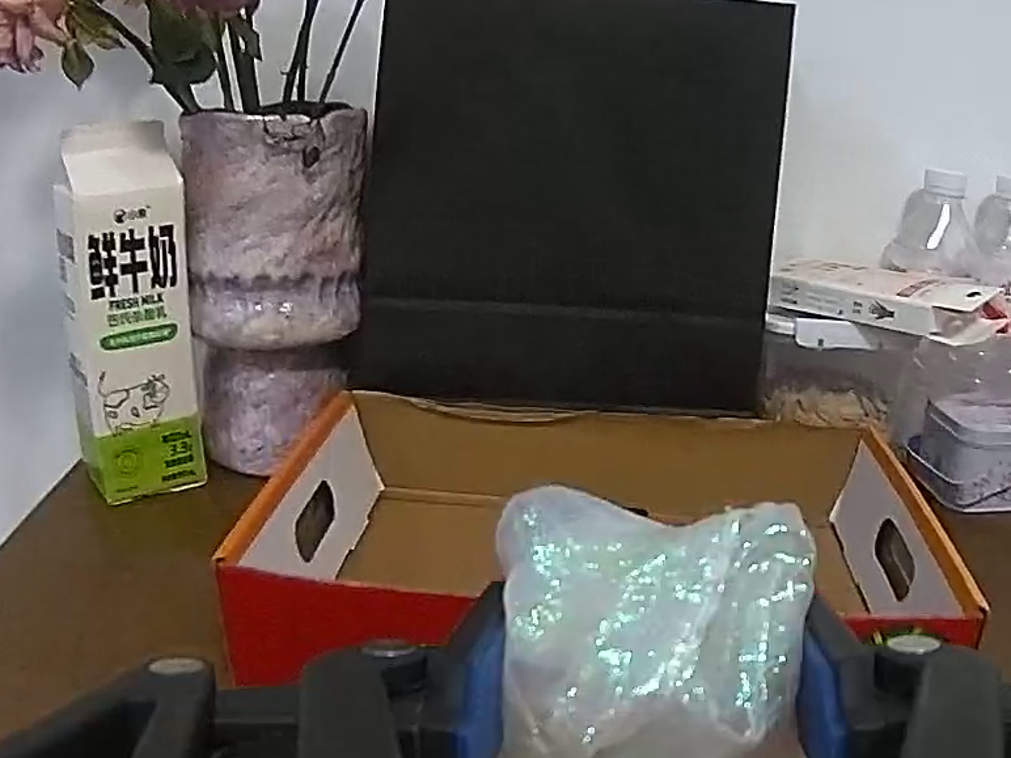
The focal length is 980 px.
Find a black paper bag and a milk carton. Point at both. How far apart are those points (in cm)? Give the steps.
Black paper bag: pixel (575, 162), depth ≈ 58.0 cm
Milk carton: pixel (117, 198), depth ≈ 50.4 cm
Difference across the image ≈ 26.7 cm
Depth difference = 58.0 − 50.4 = 7.6 cm
Straight-line distance = √(difference across the image² + depth difference²) = √(26.7² + 7.6²) = 27.8 cm
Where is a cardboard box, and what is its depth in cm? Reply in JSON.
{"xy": [371, 529], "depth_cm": 55.7}
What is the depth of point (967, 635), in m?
0.386
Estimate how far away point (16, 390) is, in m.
0.682
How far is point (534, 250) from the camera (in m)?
0.592
